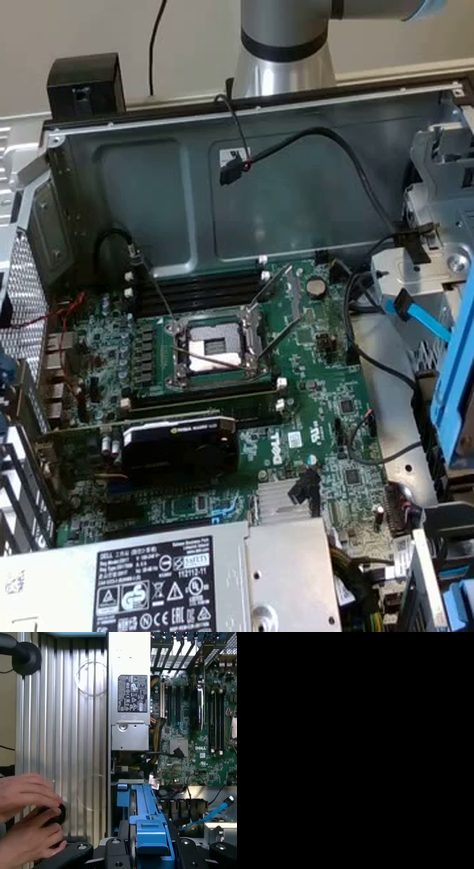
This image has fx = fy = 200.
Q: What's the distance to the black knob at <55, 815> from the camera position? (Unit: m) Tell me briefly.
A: In this image, the depth of the black knob at <55, 815> is roughly 0.442 meters.
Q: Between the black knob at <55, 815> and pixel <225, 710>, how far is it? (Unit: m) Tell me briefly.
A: Pixel <225, 710> and the black knob at <55, 815> sit about 0.475 meters from each other.
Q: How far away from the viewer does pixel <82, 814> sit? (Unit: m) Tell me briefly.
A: From the viewpoint of this photo, pixel <82, 814> is 0.503 meters away.
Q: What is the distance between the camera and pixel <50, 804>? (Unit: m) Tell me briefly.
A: Relative to the camera, pixel <50, 804> sits at a depth of 0.358 meters.
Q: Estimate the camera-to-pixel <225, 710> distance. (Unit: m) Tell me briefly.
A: The camera sees pixel <225, 710> at a depth of 0.464 meters.
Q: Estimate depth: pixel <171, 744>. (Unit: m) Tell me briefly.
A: Pixel <171, 744> sits 0.462 meters from the camera.
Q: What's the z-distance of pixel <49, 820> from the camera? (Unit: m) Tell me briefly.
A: Seen from the camera, pixel <49, 820> lies at a depth of 0.445 meters.
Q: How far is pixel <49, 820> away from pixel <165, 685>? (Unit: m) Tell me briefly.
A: A straight line from pixel <49, 820> to pixel <165, 685> would be 0.414 meters long.
